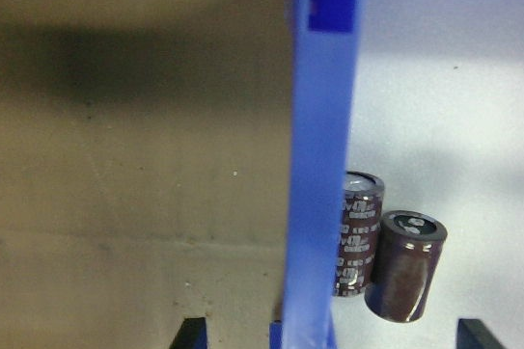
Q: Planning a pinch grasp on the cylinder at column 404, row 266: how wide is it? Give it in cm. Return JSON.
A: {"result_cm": 2.9}
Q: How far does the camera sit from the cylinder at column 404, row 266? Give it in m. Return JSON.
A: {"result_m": 0.218}
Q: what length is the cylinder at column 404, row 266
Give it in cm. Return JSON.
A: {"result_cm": 5.7}
